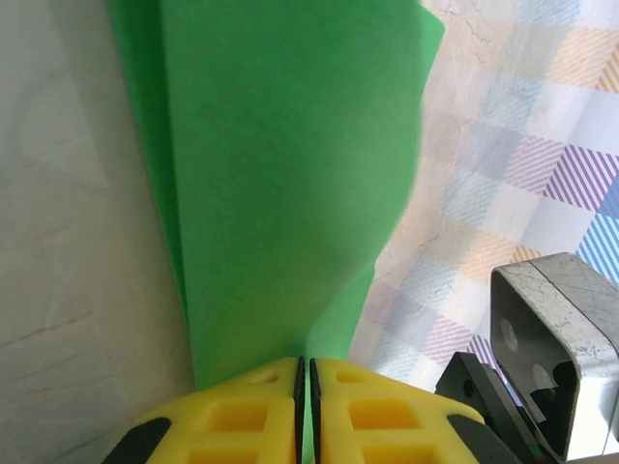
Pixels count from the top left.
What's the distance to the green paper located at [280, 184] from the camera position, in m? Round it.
0.07 metres.
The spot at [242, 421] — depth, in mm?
71 millimetres.
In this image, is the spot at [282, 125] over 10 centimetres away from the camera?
No.
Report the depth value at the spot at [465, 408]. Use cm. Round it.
6 centimetres.
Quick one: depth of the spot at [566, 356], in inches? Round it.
4 inches.
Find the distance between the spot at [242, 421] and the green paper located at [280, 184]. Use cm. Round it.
5 centimetres.
